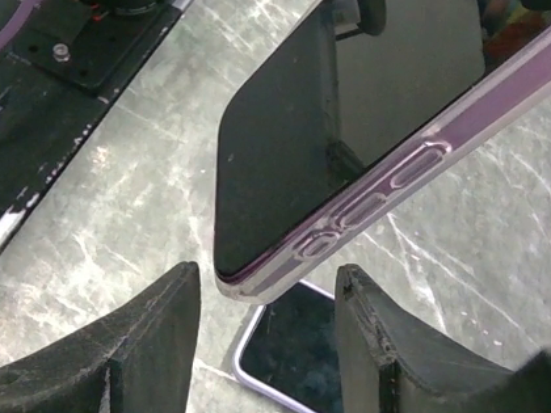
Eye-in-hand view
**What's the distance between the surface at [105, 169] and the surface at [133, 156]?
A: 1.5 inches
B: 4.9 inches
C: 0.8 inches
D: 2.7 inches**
C

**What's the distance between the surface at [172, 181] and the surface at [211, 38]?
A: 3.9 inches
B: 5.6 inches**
B

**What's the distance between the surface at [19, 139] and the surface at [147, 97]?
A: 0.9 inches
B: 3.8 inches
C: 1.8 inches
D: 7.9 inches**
B

